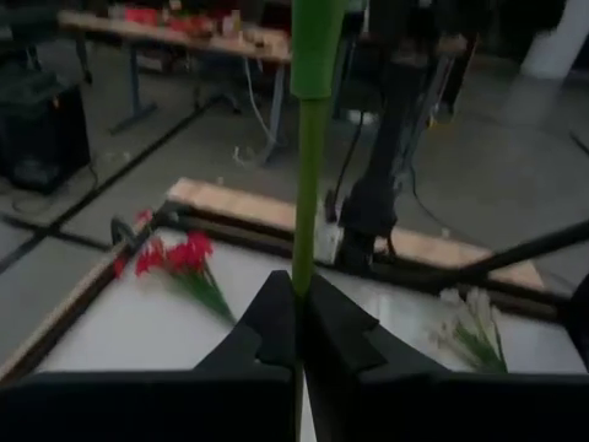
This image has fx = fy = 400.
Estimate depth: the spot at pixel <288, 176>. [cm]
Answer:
280.9 cm.
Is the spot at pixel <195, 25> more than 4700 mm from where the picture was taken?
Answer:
No.
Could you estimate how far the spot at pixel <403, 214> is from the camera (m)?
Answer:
2.624 m.
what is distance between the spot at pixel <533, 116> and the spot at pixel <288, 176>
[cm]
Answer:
354.7 cm.
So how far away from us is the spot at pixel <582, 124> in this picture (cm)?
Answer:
472.2 cm.
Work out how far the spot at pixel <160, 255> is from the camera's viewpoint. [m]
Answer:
0.634 m.
